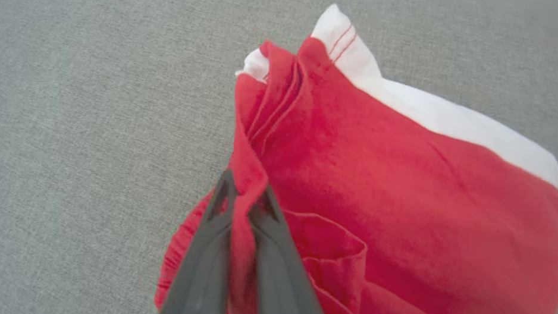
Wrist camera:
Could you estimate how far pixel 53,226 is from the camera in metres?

0.163 meters

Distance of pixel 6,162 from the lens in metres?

0.177 meters

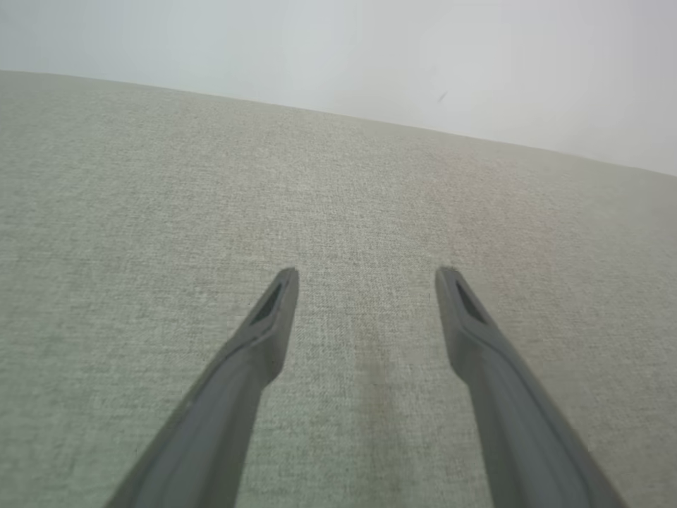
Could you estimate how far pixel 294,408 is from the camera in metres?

0.122 meters

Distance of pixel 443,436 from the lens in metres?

0.122 meters

